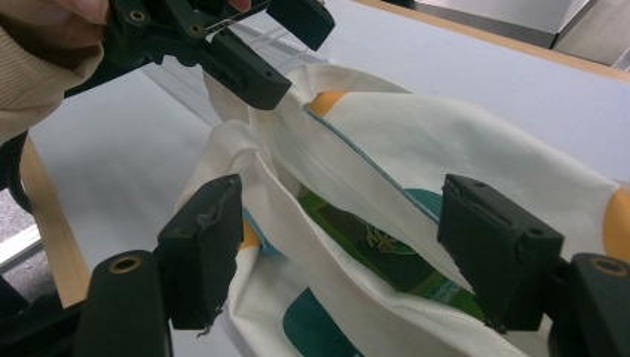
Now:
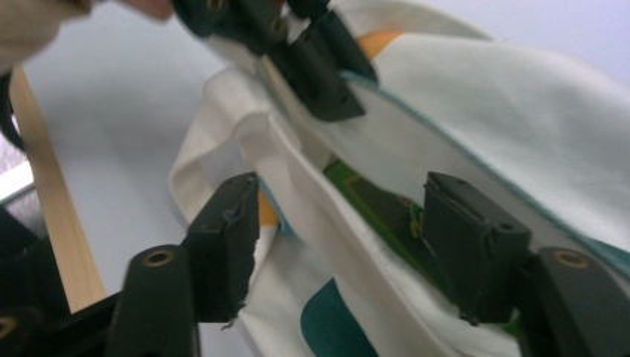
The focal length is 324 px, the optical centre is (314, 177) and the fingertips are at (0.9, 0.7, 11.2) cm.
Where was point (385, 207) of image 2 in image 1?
[346, 226]
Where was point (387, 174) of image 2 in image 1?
[343, 198]
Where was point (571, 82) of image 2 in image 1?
[468, 118]
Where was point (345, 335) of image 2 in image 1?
[323, 334]
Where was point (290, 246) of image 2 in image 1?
[272, 264]
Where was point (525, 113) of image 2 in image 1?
[441, 143]
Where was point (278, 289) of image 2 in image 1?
[263, 299]
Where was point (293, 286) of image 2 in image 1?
[276, 296]
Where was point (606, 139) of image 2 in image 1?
[501, 157]
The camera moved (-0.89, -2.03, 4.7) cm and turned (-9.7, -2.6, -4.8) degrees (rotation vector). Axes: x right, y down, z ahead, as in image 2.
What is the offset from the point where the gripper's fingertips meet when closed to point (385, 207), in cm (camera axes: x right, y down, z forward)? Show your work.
Same point in image 1: (346, 226)
Lens distortion: small
With the camera's turn undone = (346, 226) rotated by (9.7, 2.6, 4.8) degrees = (359, 174)
Parallax in y = 174 - 207 = -33 px
Pixels from centre = 174 - 177 = -3 px
Depth = (focal length * move down - pixels from centre * move ahead) / parallax = (324 * (-2.03) - (-3) * 4.7) / (-33) = (-657.72 - (-14.1)) / (-33) = -643.62 / (-33) = 19.5 cm
Right of the camera = (x - centre x) * depth / focal length = (385 - 314) * 19.5 / 324 = 4.3 cm
Down from the camera = (y - centre y) * depth / focal length = (207 - 177) * 19.5 / 324 = 1.8 cm
Offset = (right, down, depth) - fingertips = (4.3, 1.8, 19.5) - (0.9, 0.7, 11.2) = (3.4, 1.1, 8.3) cm
Would closing now pinch that exact spot? no
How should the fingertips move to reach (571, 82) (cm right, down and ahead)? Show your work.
Same point in image 1: (468, 118)
Lens distortion: small
With the camera's turn undone = (468, 118) rotated by (9.7, 2.6, 4.8) degrees = (501, 72)
Parallax in x = 501 - 571 = -70 px
Pixels from centre = 501 - 314 = 187 px
Depth = (focal length * move right - pixels from centre * move ahead) / parallax = (324 * (-0.89) - 187 * 4.7) / (-70) = (-288.36 - 878.9) / (-70) = -1167.26 / (-70) = 16.7 cm
Right of the camera ~ 13.4 cm
Down from the camera ~ -5.0 cm
Offset = (right, down, depth) - fingertips = (13.4, -5.0, 16.7) - (0.9, 0.7, 11.2) = (12.5, -5.7, 5.5) cm
Would closing now pinch that exact spot? no
